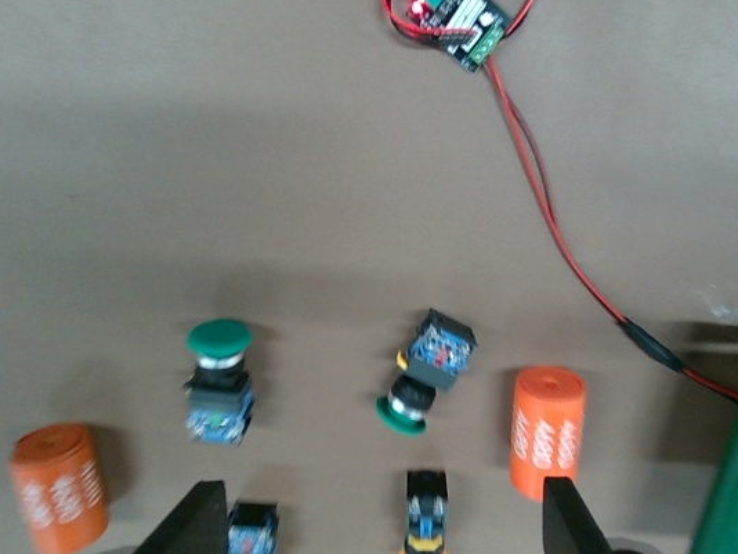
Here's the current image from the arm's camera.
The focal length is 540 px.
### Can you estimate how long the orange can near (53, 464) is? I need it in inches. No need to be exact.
~4 inches.

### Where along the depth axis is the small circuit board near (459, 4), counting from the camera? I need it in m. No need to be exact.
~0.28 meters.

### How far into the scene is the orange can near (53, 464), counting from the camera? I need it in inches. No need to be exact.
~14 inches.

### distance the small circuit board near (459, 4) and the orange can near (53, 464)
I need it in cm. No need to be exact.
~38 centimeters.

